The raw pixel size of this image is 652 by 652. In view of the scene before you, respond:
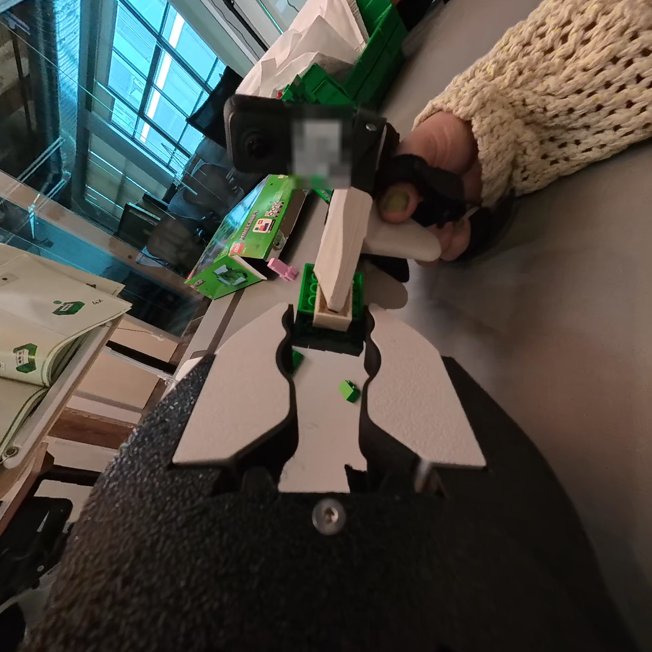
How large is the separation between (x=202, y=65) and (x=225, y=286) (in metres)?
4.875

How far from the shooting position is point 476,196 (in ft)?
0.608

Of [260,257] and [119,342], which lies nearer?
[260,257]

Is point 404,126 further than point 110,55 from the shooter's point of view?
No

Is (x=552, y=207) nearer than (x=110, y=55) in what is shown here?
Yes

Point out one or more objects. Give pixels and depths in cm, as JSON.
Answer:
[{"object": "green build", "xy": [329, 338], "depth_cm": 12.4}]

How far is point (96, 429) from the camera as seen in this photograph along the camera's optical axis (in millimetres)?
1974

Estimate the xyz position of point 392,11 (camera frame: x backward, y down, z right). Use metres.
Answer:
(-0.474, -0.546, 0.115)

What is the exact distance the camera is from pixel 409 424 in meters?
0.071

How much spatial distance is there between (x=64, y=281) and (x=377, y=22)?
28.05 inches

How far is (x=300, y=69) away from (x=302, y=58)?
17 mm

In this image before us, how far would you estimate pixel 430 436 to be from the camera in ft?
0.222

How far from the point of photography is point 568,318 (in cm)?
14.1

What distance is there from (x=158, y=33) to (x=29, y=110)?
6.479 feet

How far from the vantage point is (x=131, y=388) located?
328.4 cm

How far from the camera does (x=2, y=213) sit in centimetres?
274.6

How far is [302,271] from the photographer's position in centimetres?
40.0

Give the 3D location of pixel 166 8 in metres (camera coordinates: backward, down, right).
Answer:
(-3.253, -3.769, -1.892)
